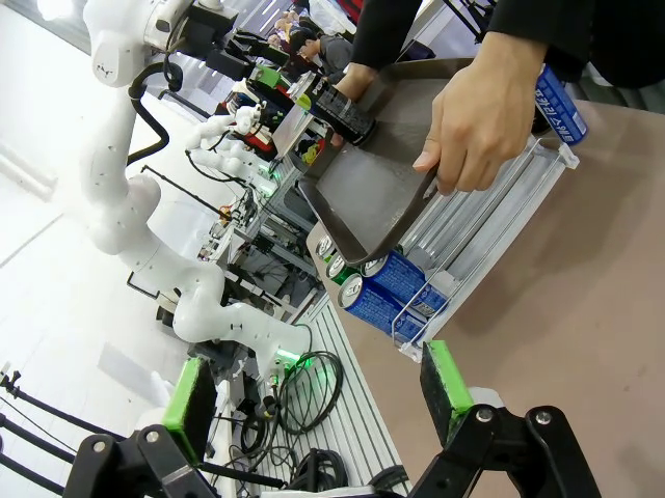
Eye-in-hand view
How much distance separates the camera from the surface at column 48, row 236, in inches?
~124.3 in
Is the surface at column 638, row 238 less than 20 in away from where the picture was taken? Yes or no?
Yes
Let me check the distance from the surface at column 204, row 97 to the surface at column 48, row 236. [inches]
~116.4 in
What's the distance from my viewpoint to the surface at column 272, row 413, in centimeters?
~100.1 cm
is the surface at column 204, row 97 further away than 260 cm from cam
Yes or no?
Yes
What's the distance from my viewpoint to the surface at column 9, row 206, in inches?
~114.9 in
